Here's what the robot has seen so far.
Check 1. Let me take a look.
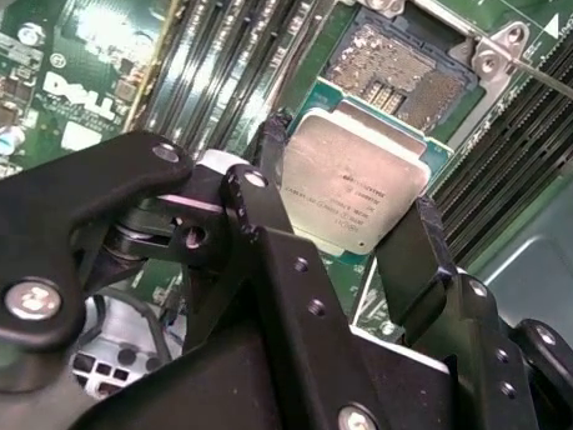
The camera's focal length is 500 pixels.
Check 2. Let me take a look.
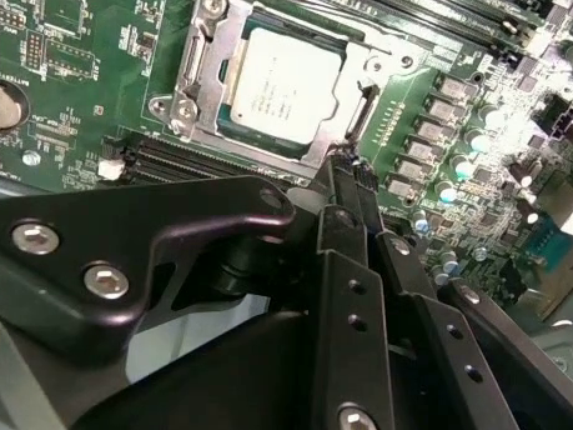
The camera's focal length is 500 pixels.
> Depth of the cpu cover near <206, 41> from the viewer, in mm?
200
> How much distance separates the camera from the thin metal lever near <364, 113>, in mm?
213
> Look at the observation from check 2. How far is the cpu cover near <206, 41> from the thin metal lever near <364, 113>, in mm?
72
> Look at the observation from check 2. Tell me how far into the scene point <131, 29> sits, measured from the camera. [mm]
204
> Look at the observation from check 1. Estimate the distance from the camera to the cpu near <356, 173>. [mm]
142
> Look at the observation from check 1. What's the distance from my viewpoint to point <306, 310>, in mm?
77
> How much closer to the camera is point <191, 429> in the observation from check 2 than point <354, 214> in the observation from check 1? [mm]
88
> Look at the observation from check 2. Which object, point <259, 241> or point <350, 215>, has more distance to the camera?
point <350, 215>
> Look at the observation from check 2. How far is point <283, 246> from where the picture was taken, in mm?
109
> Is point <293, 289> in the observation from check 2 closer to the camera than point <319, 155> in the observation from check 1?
yes
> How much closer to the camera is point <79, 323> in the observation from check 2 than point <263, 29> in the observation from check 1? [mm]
104
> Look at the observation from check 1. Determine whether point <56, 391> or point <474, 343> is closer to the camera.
point <56, 391>
